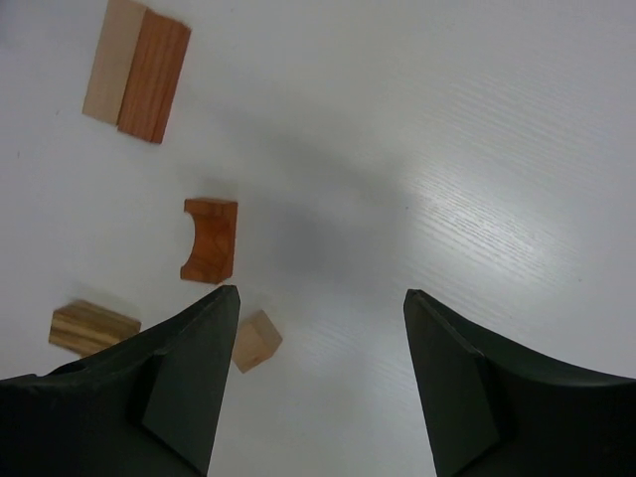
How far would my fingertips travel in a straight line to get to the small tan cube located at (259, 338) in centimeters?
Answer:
15.0
